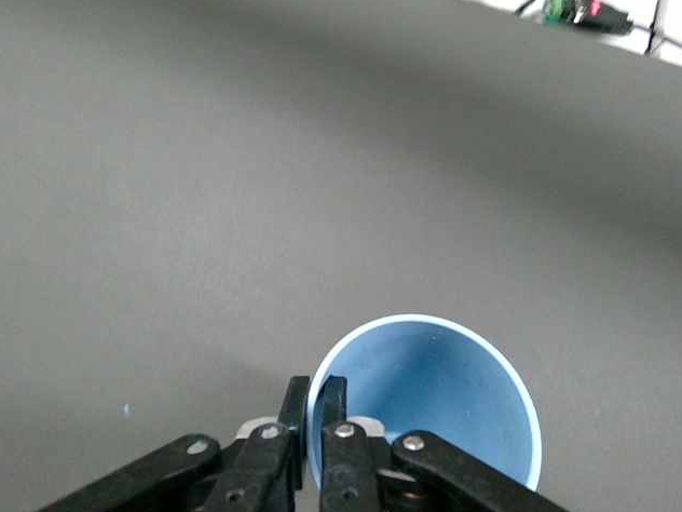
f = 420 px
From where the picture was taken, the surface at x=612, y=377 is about 0.30m away.
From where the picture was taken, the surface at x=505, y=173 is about 0.36m away.
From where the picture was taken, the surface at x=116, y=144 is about 0.36m away.
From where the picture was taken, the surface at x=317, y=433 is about 0.14m away.
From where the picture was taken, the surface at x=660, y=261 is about 0.33m away.
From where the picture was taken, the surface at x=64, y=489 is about 0.27m away.
